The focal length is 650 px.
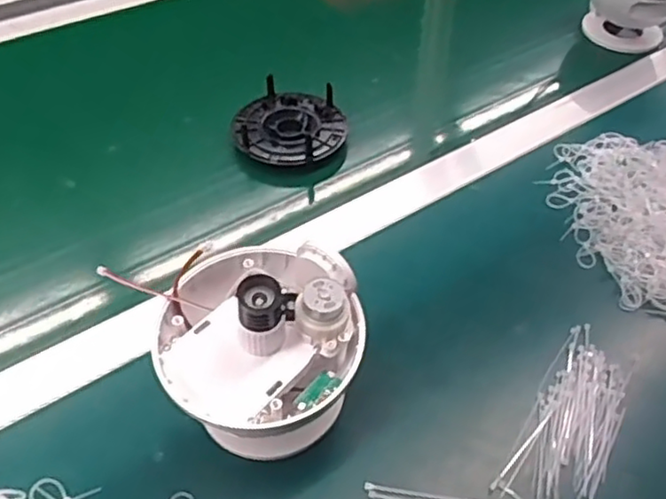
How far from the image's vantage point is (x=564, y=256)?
0.515 meters

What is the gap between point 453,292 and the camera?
494mm

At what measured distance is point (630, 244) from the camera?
50.3 cm

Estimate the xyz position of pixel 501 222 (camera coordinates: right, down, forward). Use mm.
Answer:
(143, -23, 541)

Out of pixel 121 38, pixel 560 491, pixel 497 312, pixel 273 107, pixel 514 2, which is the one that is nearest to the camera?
pixel 560 491

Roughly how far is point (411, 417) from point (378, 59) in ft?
2.116

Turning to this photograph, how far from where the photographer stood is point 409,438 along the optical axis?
41.6cm

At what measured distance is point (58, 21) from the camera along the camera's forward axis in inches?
29.45

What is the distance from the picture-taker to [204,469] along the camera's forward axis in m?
0.404

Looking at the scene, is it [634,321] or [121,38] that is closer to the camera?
[634,321]

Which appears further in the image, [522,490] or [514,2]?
[514,2]

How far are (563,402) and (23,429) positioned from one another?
1.130 ft

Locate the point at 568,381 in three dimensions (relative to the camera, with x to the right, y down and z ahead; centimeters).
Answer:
(16.2, 9.1, 43.7)

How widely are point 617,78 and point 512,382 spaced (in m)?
0.412

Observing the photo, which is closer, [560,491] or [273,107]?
[560,491]

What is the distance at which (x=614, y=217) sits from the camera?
0.525 m

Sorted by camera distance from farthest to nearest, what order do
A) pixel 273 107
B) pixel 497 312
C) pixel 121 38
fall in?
pixel 121 38
pixel 273 107
pixel 497 312

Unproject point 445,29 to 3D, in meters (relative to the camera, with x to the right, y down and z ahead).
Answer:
(0.167, -0.326, 0.953)

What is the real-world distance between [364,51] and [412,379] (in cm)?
61.6

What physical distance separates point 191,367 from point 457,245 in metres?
0.244

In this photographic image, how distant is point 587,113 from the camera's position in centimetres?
67.4

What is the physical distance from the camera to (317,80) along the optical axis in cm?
93.1

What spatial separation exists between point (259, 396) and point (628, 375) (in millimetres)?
256
